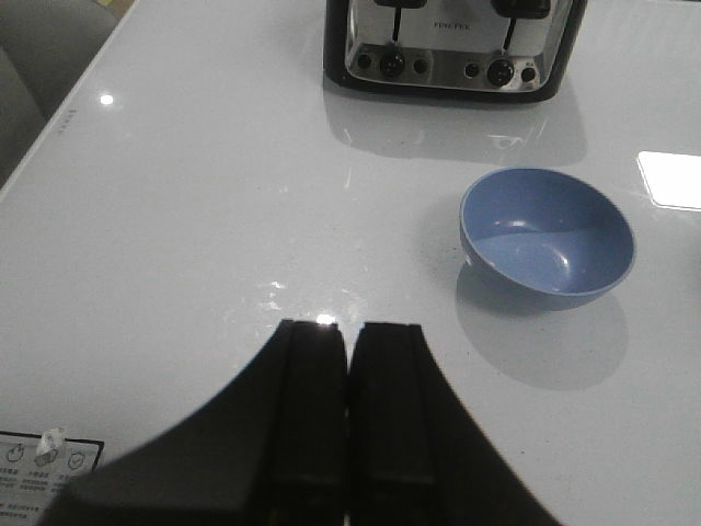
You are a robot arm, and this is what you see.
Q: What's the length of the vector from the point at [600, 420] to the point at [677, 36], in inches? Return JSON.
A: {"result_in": 23.6}
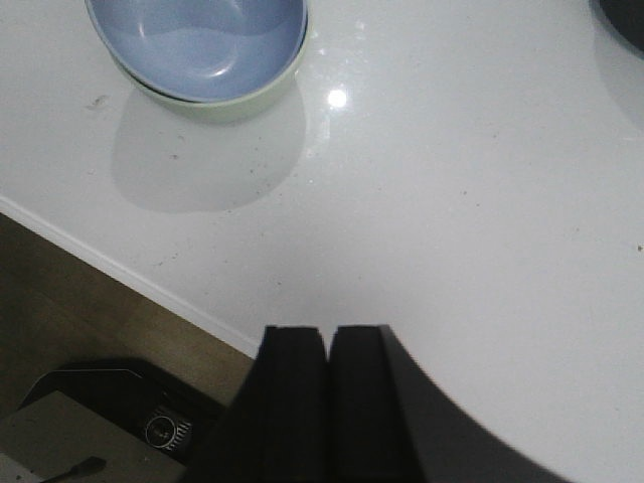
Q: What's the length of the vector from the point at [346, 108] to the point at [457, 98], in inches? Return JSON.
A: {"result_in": 3.4}
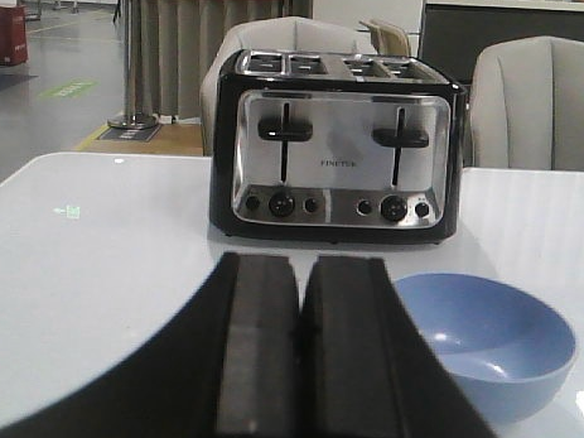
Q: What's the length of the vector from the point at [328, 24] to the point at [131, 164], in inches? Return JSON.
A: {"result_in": 33.5}
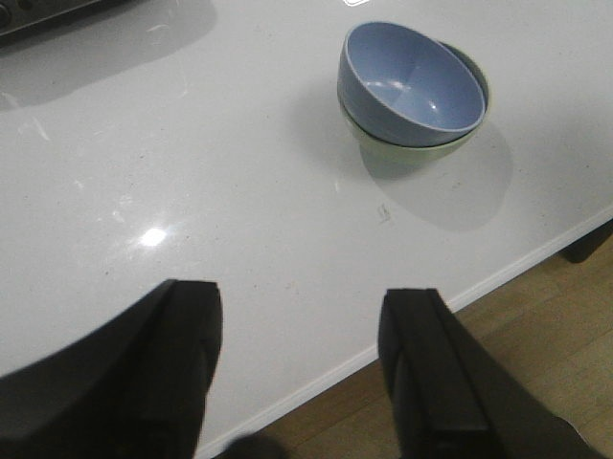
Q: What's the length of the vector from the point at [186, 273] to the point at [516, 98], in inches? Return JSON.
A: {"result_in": 14.3}
